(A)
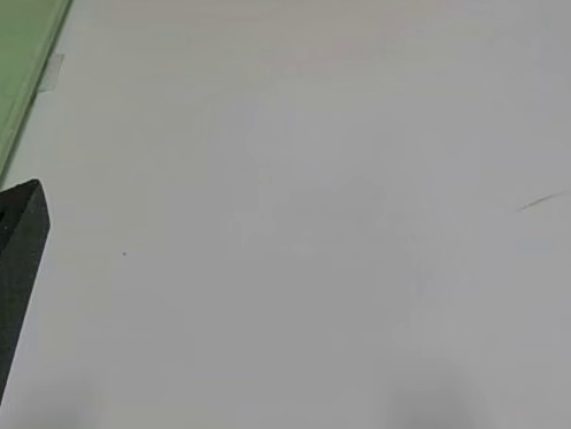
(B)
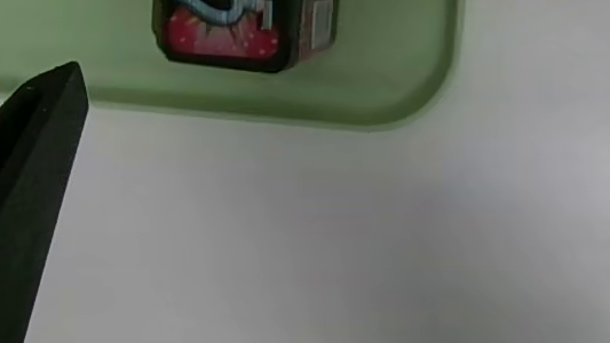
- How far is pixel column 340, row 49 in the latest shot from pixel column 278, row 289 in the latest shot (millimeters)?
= 106
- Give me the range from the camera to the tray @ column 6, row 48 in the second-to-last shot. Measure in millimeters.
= 361
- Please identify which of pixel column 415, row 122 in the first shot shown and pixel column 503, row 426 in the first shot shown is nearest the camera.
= pixel column 503, row 426 in the first shot shown
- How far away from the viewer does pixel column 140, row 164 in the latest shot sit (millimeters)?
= 326
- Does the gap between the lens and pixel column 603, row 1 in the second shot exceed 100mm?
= Yes.
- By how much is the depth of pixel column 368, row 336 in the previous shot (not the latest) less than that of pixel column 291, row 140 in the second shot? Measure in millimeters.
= 88
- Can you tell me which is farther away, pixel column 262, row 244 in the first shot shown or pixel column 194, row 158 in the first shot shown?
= pixel column 194, row 158 in the first shot shown
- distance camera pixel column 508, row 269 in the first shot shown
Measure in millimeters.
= 241
